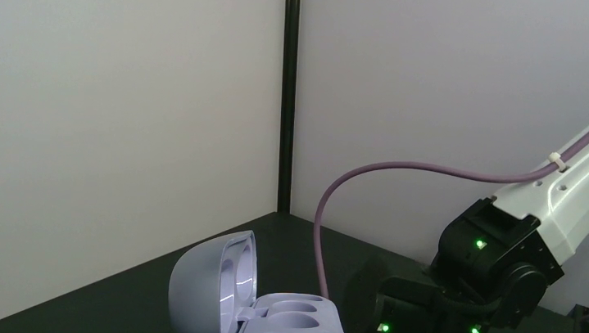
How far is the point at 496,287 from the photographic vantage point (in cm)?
27.5

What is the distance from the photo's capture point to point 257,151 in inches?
39.22

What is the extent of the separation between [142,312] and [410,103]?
2.264 ft

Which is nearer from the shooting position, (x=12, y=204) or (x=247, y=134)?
(x=12, y=204)

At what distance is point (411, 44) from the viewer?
2.600 ft

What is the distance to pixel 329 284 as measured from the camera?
0.71 metres

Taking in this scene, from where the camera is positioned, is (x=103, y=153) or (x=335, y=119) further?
(x=335, y=119)

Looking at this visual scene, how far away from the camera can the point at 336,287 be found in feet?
2.32

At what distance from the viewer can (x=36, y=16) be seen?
53.5 centimetres

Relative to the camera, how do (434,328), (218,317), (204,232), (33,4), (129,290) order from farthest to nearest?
(204,232) → (129,290) → (33,4) → (434,328) → (218,317)

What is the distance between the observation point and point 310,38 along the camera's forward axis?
954 millimetres

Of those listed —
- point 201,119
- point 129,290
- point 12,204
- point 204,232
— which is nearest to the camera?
point 12,204

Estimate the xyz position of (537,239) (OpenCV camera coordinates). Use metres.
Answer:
(0.188, 0.056, 0.276)

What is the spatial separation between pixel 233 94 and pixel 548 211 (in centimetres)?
72.7

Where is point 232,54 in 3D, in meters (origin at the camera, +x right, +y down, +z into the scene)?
(-0.149, -0.268, 0.846)

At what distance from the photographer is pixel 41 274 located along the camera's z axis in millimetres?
626

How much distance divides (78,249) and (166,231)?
18.9 centimetres

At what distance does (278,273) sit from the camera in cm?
74.2

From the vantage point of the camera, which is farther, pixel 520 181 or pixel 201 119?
pixel 201 119

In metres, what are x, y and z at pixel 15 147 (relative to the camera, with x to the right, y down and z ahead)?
(-0.443, -0.030, 0.553)

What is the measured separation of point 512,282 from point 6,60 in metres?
0.69

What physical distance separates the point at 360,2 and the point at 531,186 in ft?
2.24

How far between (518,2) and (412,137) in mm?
328
